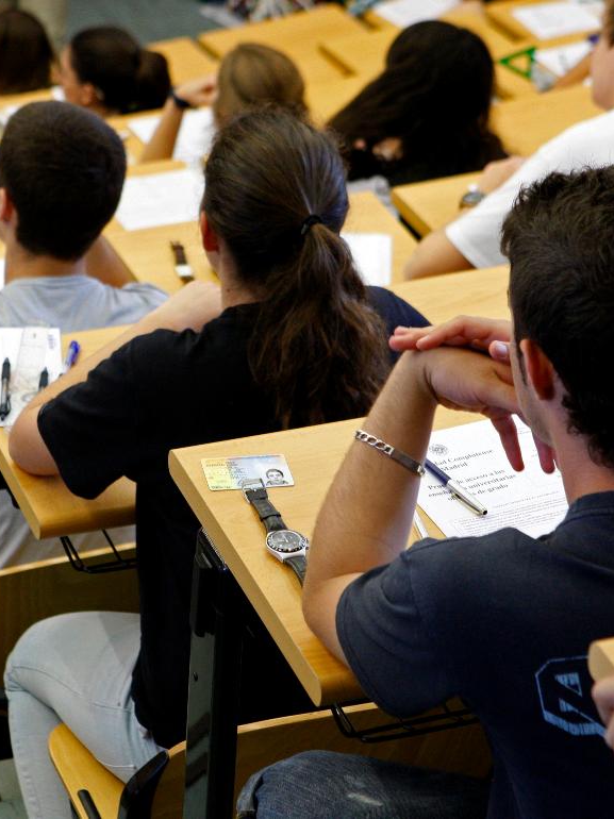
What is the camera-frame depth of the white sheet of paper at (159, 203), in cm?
325.6
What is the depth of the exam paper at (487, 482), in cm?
178.6
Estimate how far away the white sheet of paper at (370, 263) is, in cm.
285.5
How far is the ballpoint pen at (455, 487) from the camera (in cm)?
177.1
